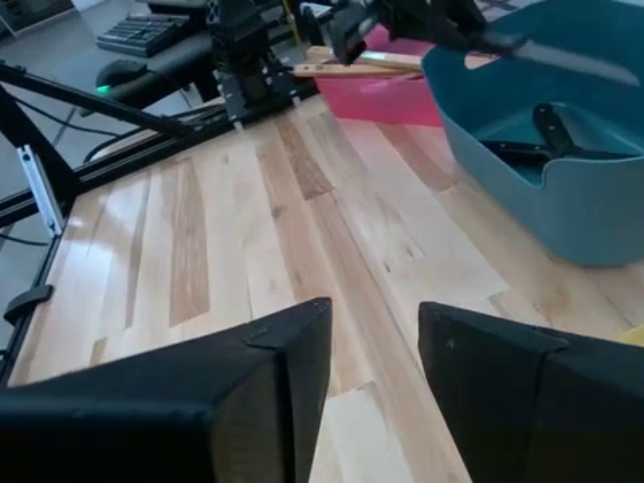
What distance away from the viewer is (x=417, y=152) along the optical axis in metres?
0.532

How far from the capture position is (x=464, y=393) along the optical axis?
0.271 ft

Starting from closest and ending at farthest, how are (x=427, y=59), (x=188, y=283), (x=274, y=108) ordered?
(x=427, y=59)
(x=188, y=283)
(x=274, y=108)

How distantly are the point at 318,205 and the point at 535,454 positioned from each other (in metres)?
0.462

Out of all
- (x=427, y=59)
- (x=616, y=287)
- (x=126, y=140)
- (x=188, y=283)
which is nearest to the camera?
(x=616, y=287)

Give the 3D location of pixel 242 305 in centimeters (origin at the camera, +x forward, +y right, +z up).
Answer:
(43.7, -7.9, -6.4)

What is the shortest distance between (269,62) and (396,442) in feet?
2.162

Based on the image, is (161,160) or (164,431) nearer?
(164,431)

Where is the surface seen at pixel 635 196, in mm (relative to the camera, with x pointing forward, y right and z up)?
(271, 203, 29)

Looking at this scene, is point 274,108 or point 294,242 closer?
point 294,242

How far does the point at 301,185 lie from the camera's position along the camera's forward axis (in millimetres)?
562

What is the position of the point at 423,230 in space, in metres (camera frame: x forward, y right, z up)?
(0.429, 0.101, 0.011)

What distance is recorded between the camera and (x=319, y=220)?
495 mm

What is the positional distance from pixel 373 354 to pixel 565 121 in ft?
1.134

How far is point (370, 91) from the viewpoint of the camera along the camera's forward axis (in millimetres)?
589

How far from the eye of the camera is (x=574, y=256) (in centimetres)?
33.4

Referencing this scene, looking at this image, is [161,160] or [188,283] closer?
[188,283]

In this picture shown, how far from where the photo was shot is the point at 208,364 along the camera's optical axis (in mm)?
54

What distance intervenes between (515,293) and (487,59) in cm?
27.6

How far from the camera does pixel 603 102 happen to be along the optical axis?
0.444 m

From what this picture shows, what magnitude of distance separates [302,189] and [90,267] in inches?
11.79

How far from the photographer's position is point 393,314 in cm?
36.7

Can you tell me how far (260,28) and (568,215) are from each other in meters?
0.568
